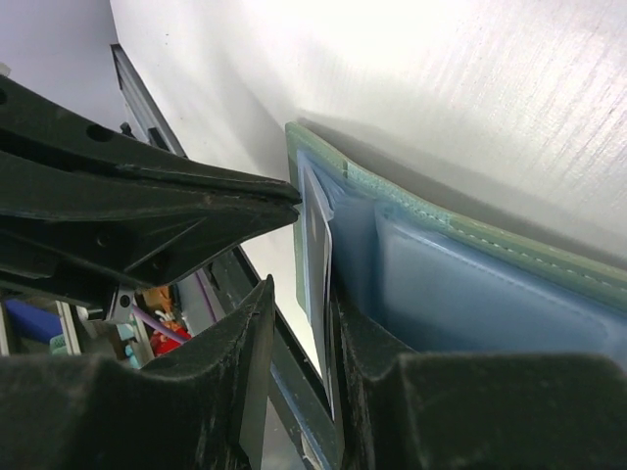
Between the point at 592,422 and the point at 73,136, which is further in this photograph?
the point at 73,136

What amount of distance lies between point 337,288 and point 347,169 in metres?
0.041

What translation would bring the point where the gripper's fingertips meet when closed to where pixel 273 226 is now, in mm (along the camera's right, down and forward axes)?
(-12, -24, 18)

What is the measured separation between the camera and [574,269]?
8.2 centimetres

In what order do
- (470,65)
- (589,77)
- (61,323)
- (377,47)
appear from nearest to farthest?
(589,77), (470,65), (377,47), (61,323)

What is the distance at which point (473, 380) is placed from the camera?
3.2 centimetres

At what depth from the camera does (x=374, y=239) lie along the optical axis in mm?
124

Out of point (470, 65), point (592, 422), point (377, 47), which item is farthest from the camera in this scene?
point (377, 47)

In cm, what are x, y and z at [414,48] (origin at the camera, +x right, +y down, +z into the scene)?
(2.8, -5.3, 10.6)

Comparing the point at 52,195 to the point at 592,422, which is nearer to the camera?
the point at 592,422

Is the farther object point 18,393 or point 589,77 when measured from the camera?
point 589,77

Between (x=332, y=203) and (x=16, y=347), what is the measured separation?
2633mm

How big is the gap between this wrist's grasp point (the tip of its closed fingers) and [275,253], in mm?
105

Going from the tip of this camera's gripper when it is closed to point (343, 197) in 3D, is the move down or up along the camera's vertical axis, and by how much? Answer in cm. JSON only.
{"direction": "up", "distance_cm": 3.3}

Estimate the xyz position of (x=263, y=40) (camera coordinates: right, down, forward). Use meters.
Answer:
(-0.025, -0.091, 0.178)

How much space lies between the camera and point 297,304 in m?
0.246

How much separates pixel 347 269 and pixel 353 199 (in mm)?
24

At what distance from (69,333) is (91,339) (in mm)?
260

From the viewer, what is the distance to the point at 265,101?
195 millimetres

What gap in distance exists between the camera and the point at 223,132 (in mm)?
263

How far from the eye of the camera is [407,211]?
11.3 centimetres

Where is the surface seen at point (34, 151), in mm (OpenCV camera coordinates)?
(-99, -30, 134)

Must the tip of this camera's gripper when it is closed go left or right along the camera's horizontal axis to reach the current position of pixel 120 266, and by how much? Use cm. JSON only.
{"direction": "left", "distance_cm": 7.9}

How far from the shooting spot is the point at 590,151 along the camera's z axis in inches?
3.04

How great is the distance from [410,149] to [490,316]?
0.055m

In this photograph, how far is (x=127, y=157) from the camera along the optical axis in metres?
0.145

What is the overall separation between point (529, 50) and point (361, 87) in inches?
2.32
